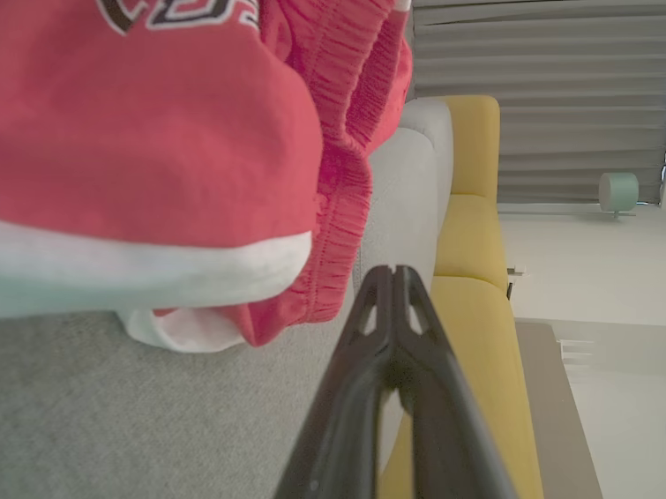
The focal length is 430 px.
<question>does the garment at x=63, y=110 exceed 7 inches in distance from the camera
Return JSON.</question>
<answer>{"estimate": false}</answer>
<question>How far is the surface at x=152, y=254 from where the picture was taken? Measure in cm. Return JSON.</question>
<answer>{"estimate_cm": 9.3}</answer>
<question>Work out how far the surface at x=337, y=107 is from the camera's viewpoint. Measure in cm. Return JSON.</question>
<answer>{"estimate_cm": 14.0}</answer>
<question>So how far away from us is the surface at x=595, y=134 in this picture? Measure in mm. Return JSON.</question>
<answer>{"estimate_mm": 3206}</answer>
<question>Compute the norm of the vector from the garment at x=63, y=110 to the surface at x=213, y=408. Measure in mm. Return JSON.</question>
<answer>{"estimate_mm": 140}</answer>
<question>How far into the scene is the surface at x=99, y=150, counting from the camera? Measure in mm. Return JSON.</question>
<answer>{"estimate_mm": 87}</answer>
